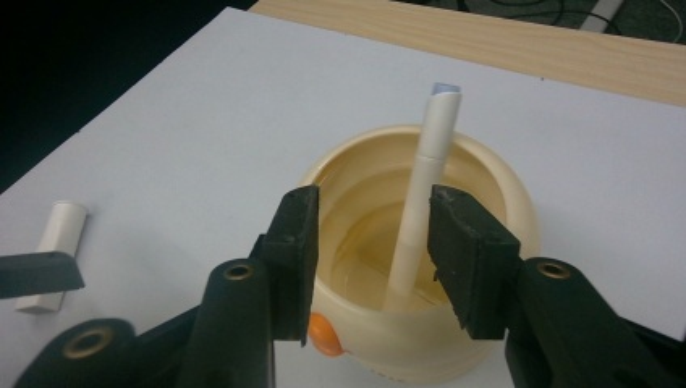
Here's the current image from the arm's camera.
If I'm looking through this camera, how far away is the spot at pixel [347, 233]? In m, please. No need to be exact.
0.19 m.
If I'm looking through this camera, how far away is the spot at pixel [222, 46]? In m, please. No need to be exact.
0.41 m.
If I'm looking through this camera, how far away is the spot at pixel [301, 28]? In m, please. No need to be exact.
0.40 m.
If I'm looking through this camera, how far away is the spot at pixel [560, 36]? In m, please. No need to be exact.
0.32 m.
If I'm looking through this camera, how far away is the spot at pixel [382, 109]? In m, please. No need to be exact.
0.30 m.
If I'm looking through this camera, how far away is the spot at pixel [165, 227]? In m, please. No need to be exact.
0.28 m.
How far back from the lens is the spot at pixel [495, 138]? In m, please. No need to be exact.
0.26 m.
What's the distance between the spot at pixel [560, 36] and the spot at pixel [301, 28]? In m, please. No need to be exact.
0.26 m.
